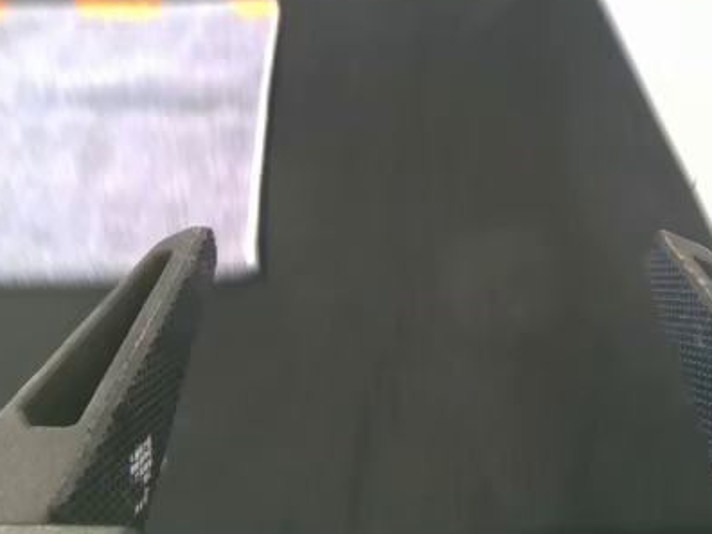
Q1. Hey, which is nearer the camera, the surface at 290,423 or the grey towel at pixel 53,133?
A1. surface at 290,423

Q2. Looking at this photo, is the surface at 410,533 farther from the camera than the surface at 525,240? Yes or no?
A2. No.

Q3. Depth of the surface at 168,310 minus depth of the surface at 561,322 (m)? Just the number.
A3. -0.246

